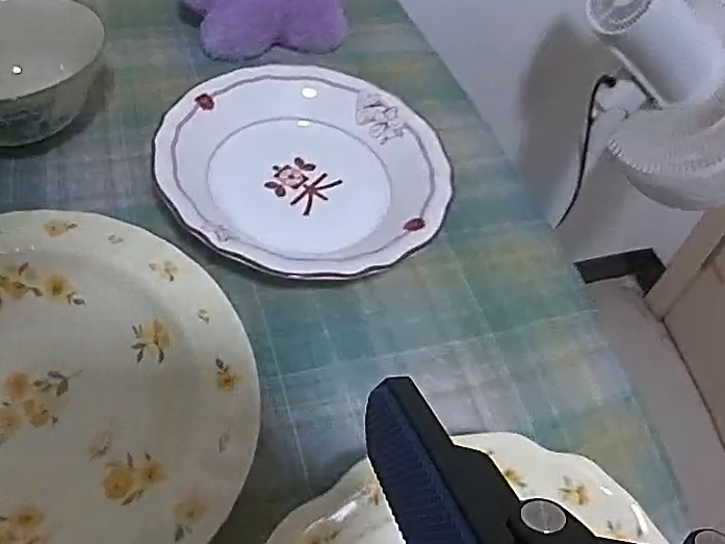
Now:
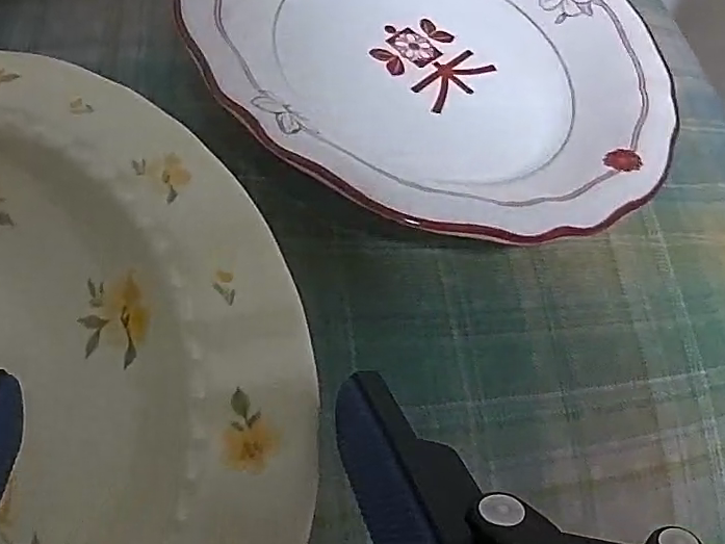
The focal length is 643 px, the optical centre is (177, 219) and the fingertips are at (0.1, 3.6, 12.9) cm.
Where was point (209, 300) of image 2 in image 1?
[198, 326]
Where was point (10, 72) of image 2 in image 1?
[71, 223]
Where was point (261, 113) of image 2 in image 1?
[207, 232]
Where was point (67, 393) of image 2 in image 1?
[128, 382]
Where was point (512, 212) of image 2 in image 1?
[346, 263]
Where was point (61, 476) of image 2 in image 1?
[134, 422]
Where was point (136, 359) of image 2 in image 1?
[165, 360]
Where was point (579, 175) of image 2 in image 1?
[388, 237]
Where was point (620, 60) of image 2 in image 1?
[419, 163]
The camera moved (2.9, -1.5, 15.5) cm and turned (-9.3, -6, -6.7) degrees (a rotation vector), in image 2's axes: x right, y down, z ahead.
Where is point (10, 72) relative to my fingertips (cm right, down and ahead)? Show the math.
Match in image 1: (71, 223)
Lens distortion: small
With the camera's turn undone = (71, 223) rotated by (9.3, 6, 6.7) degrees = (145, 110)
Disparity in x = 145 - 10 = 135 px
Pixels from centre = 145 - 177 = -32 px
Depth = (focal length * move right - pixels from centre * move ahead) / disparity = (643 * 2.9 - (-32) * 15.5) / 135 = (1864.7 - (-496)) / 135 = 2360.7 / 135 = 17.5 cm
Right of the camera: about -4.7 cm
Down from the camera: about -4.2 cm
From the fingertips = (right, down, depth) - fingertips = (-4.7, -4.2, 17.5) - (0.1, 3.6, 12.9) = (-4.8, -7.8, 4.6) cm
Between the fingers? no
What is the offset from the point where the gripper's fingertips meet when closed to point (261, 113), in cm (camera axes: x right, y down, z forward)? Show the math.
Match in image 1: (207, 232)
Lens distortion: small
With the camera's turn undone = (207, 232) rotated by (9.3, 6, 6.7) degrees = (280, 134)
Disparity in y = 134 - 113 = 21 px
Pixels from centre = 134 - 219 = -85 px
Depth = (focal length * move down - pixels from centre * move ahead) / disparity = (643 * (-1.5) - (-85) * 15.5) / 21 = (-964.5 - (-1317.5)) / 21 = 353 / 21 = 16.8 cm
Right of the camera = (x - centre x) * depth / focal length = (261 - 177) * 16.8 / 643 = 2.2 cm
Down from the camera = (y - centre y) * depth / focal length = (113 - 219) * 16.8 / 643 = -2.8 cm
From the fingertips = (right, down, depth) - fingertips = (2.2, -2.8, 16.8) - (0.1, 3.6, 12.9) = (2.1, -6.4, 3.9) cm
Between the fingers? no
